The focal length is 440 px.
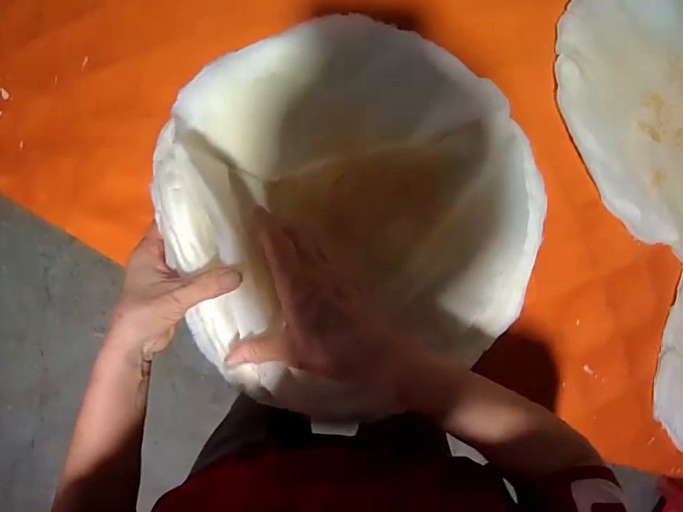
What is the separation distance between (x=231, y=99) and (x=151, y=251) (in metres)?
0.158

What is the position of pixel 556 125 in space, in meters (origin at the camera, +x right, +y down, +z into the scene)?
(0.256, -0.146, 0.451)

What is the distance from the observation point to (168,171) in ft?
1.113

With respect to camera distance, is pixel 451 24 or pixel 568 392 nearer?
pixel 451 24

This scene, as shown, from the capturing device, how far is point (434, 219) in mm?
397

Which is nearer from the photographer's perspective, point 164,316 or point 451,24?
point 164,316

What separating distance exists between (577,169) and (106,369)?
0.520 m

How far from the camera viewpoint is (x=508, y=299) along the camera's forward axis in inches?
16.55

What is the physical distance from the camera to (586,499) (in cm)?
23.4

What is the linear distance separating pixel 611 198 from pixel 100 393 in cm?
57.4

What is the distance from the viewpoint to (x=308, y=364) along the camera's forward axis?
0.292 meters

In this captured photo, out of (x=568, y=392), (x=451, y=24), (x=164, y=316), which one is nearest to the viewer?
(x=164, y=316)

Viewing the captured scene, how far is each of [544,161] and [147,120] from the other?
0.440m

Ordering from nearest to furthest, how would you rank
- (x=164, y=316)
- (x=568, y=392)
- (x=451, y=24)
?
1. (x=164, y=316)
2. (x=451, y=24)
3. (x=568, y=392)

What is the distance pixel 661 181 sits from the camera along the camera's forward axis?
0.474 meters

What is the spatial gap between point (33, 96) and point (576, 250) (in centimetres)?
66.8

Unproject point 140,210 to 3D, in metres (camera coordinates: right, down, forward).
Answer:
(-0.198, -0.043, 0.397)

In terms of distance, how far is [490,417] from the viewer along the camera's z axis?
0.290 m

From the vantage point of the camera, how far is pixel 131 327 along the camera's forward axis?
27.9cm

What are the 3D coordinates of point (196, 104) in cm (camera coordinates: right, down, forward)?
(-13.0, -13.8, 36.3)

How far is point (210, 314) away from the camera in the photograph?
0.324m

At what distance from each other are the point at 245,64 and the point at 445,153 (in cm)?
20.8
